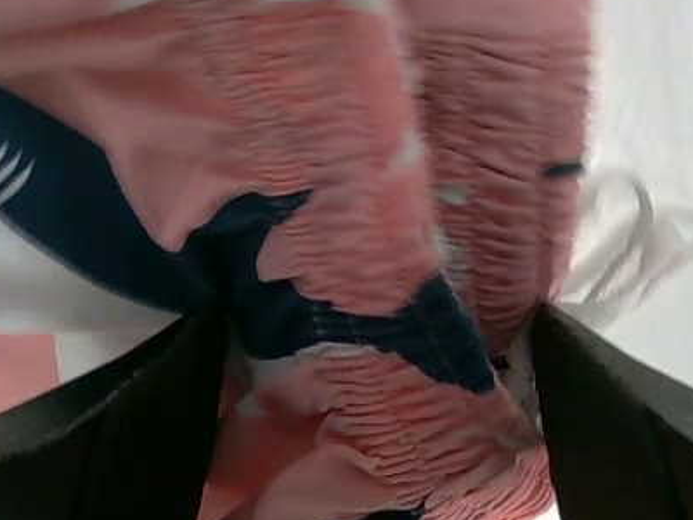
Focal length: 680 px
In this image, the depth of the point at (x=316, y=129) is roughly 0.122 m.
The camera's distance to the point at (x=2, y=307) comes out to 0.149 m.
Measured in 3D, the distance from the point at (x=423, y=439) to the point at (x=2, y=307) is 0.099 m.
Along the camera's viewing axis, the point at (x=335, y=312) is 0.132 m out.
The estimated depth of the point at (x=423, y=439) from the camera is 0.137 m.
